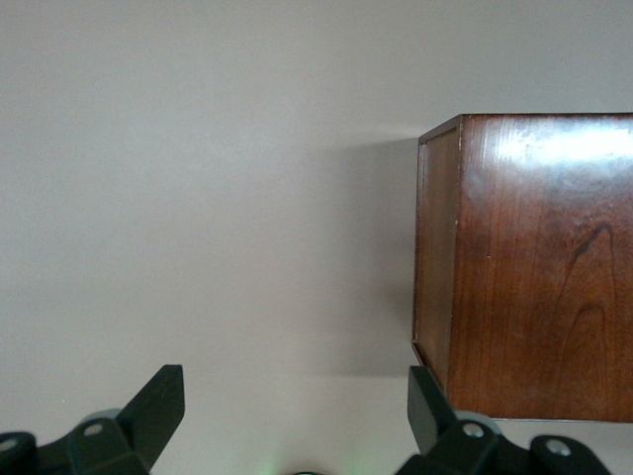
Is the point at (248,384) in excess of 40 cm from the lens? Answer yes or no.
=> yes
Which is nearer to us in this shot, the point at (616,236) or the point at (366,349)?
=> point at (616,236)
Who's farther from the camera here, the point at (225,47) or the wooden box near (524,267)?
=> point at (225,47)
Find the distance between the point at (318,224) and the camera. Use centimeters. No need to be exact. Number only.
=> 63
How far is the wooden box near (524,267) to the point at (616,236) (centimeters)? No need to be exact. Number only.
=> 10
So is the point at (525,129) further from the camera than 80 cm, would you say? Answer yes or no.
=> no
